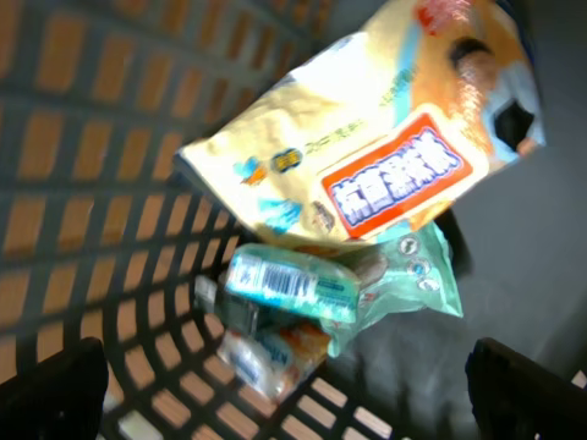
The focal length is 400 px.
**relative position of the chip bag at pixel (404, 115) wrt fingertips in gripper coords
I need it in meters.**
Right by 0.067 m, up by 0.029 m and forward by 0.150 m

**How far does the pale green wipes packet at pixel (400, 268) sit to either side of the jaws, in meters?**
Right by 0.075 m

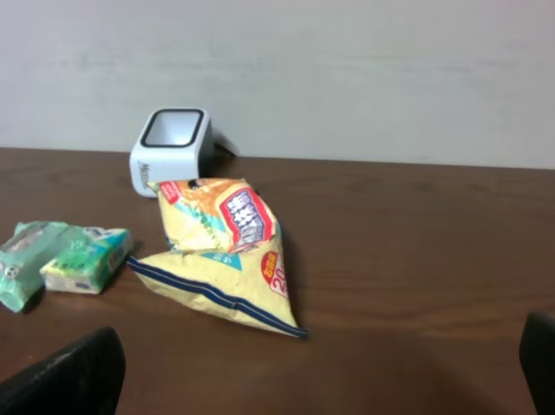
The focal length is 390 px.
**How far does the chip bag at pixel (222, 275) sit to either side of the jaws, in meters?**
Left by 0.066 m

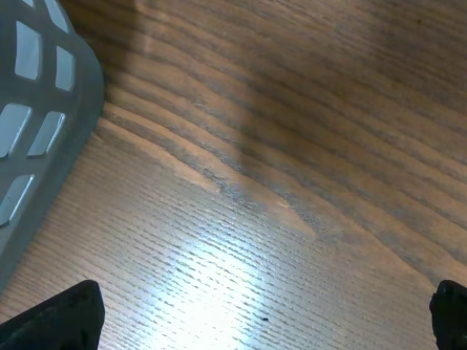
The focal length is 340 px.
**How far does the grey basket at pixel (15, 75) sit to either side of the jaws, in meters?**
Left by 0.087 m

